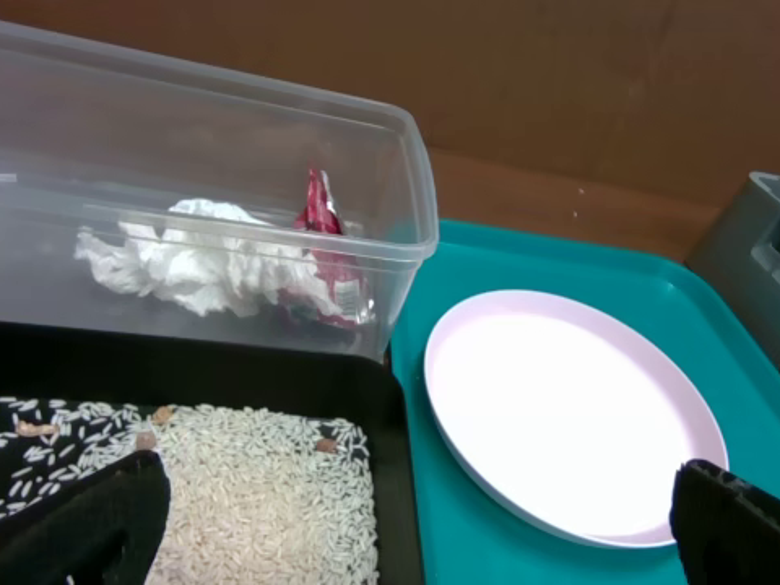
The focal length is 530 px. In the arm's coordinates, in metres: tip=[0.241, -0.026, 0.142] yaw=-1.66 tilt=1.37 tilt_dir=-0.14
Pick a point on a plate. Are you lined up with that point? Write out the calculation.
Plate: pixel (574, 416)
Going straight down, the gripper lands: below the picture
Offset right in the picture: about 0.133 m
Offset up in the picture: about 0.153 m
Picture right, in the arm's axes = (cos(yaw), sin(yaw)) = (cos(-1.66), sin(-1.66)) = (-0.089, -0.996)
Picture up, in the arm's axes = (-sin(yaw), cos(yaw)) = (0.996, -0.089)
Move = offset right * picture right + offset up * picture up = 0.133 * (-0.089, -0.996) + 0.153 * (0.996, -0.089) = (0.141, -0.146) m
Goal = tip + move = (0.241, -0.026) + (0.141, -0.146) = (0.382, -0.172) m
Length of the move = sqrt(0.141^2 + (-0.146)^2) = 0.203 m
Lined up (within 0.02 m)? 0.203 >= 0.02, so no
